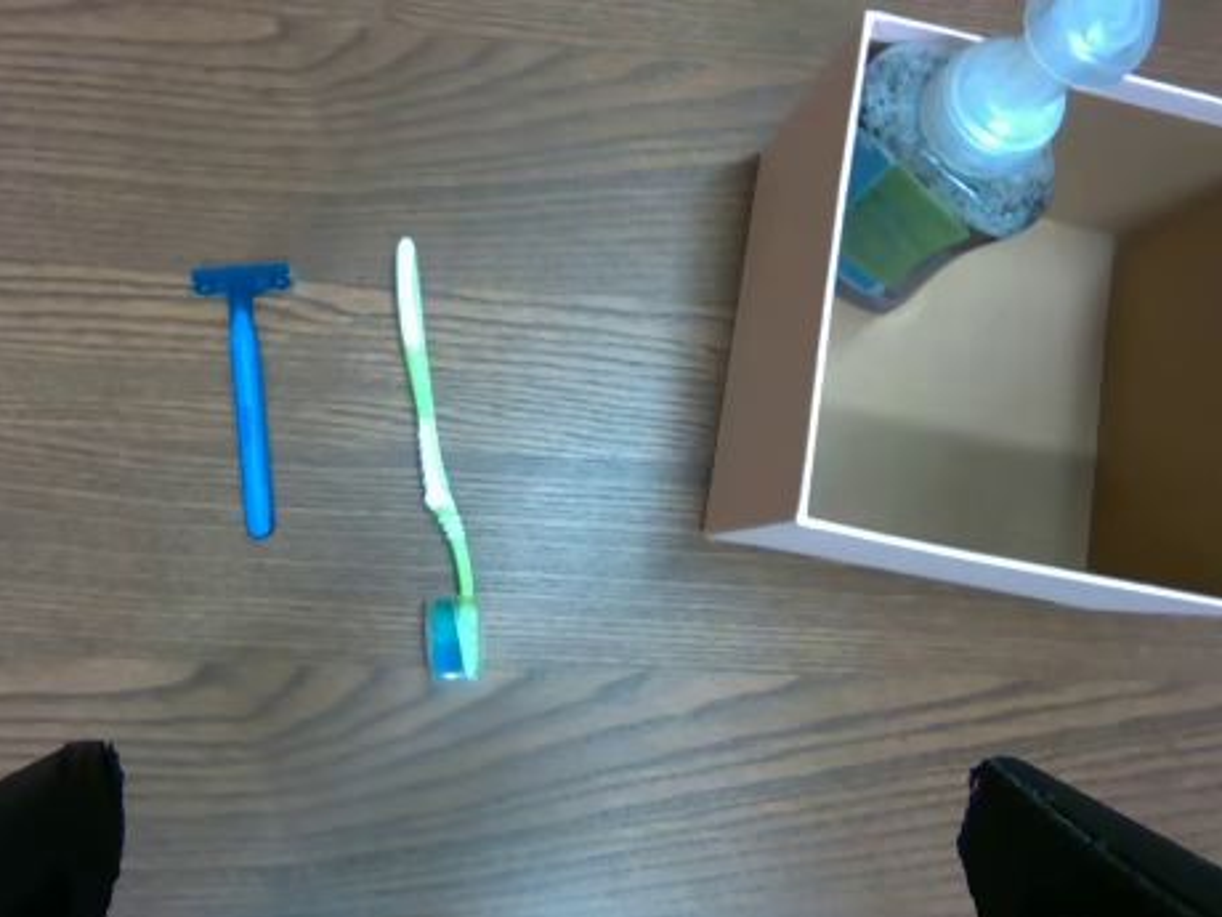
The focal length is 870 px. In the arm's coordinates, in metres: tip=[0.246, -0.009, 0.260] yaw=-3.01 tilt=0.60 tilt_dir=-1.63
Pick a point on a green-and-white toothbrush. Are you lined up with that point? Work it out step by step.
Green-and-white toothbrush: at (452, 612)
Going straight down, the gripper lands at: (460, 644)
Offset right in the picture ≈ -0.003 m
Offset up in the picture ≈ 0.013 m
Picture right, in the arm's axes = (cos(yaw), sin(yaw)) = (cos(-3.01), sin(-3.01)) = (-0.991, -0.131)
Picture up, in the arm's axes = (-sin(yaw), cos(yaw)) = (0.131, -0.991)
Move = offset right * picture right + offset up * picture up = -0.003 * (-0.991, -0.131) + 0.013 * (0.131, -0.991) = (0.005, -0.012) m
New position = tip + move = (0.246, -0.009) + (0.005, -0.012) = (0.251, -0.021) m
Length of the move = sqrt(0.005^2 + (-0.012)^2) = 0.013 m
Lined up (within 0.02 m)? 0.013 < 0.02, so yes
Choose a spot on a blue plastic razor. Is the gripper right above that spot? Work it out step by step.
Blue plastic razor: at (245, 280)
Going straight down, the gripper lands at: (460, 644)
Offset right in the picture ≈ -0.094 m
Offset up in the picture ≈ 0.150 m
Picture right, in the arm's axes = (cos(yaw), sin(yaw)) = (cos(-3.01), sin(-3.01)) = (-0.991, -0.131)
Picture up, in the arm's axes = (-sin(yaw), cos(yaw)) = (0.131, -0.991)
Move = offset right * picture right + offset up * picture up = -0.094 * (-0.991, -0.131) + 0.150 * (0.131, -0.991) = (0.113, -0.136) m
New position = tip + move = (0.246, -0.009) + (0.113, -0.136) = (0.359, -0.145) m
Length of the move = sqrt(0.113^2 + (-0.136)^2) = 0.177 m
Lined up (within 0.02 m)? 0.177 >= 0.02, so no
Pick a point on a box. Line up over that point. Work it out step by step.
Box: at (1032, 437)
Going straight down, the gripper lands at: (460, 644)
Offset right in the picture ≈ 0.266 m
Offset up in the picture ≈ 0.097 m
Picture right, in the arm's axes = (cos(yaw), sin(yaw)) = (cos(-3.01), sin(-3.01)) = (-0.991, -0.131)
Picture up, in the arm's axes = (-sin(yaw), cos(yaw)) = (0.131, -0.991)
Move = offset right * picture right + offset up * picture up = 0.266 * (-0.991, -0.131) + 0.097 * (0.131, -0.991) = (-0.251, -0.131) m
New position = tip + move = (0.246, -0.009) + (-0.251, -0.131) = (-0.005, -0.140) m
Length of the move = sqrt((-0.251)^2 + (-0.131)^2) = 0.283 m
Lined up before moving (within 0.02 m)? 0.283 >= 0.02, so no
